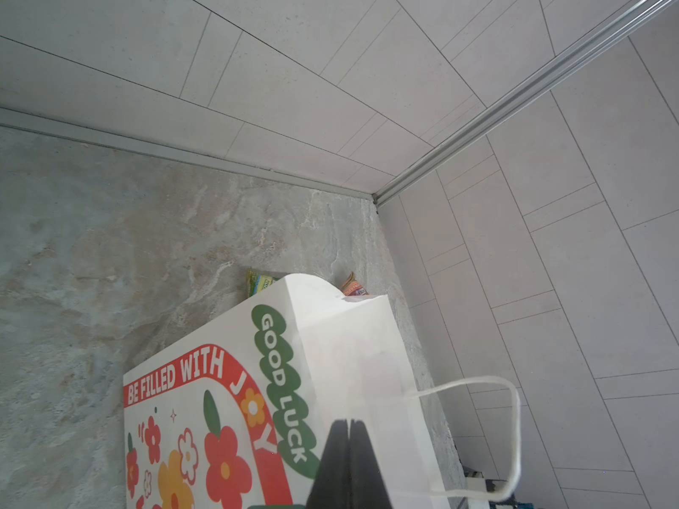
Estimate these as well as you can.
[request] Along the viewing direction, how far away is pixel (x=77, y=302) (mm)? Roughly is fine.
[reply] 305 mm.
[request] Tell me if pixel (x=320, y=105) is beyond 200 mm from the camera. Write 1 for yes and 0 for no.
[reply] 1
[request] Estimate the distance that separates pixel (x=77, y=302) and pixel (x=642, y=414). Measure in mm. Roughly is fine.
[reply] 890 mm.
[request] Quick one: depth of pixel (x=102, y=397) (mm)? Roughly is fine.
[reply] 288 mm.
